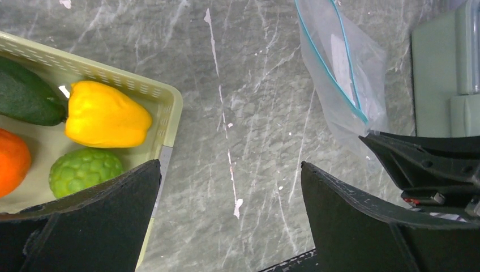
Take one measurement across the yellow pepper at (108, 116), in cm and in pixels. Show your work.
Actual size ≈ 6.6 cm
Edge pixels: (103, 147), (114, 88)
Size in pixels = √((114 − 103)² + (147 − 88)²) = 60 px
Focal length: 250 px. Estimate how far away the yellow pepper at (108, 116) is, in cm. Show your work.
Distance from the camera = focal length × actual size / size in pixels = 250 × 6.6 / 60 = 27.5 cm
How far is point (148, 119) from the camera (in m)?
0.294
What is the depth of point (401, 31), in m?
0.523
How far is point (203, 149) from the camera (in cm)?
36.9
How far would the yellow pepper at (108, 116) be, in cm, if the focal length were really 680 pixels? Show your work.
Distance from the camera = focal length × actual size / size in pixels = 680 × 6.6 / 60 = 74.8 cm
